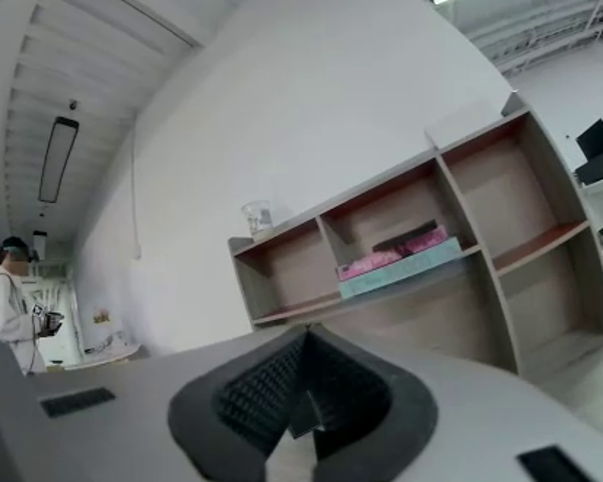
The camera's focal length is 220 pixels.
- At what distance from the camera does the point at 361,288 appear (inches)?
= 17.4
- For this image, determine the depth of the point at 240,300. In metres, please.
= 0.829
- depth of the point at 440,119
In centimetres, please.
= 49.7
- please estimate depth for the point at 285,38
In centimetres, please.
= 75.6
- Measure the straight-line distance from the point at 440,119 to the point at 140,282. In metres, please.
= 1.747
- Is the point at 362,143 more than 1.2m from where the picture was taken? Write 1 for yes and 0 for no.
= 0
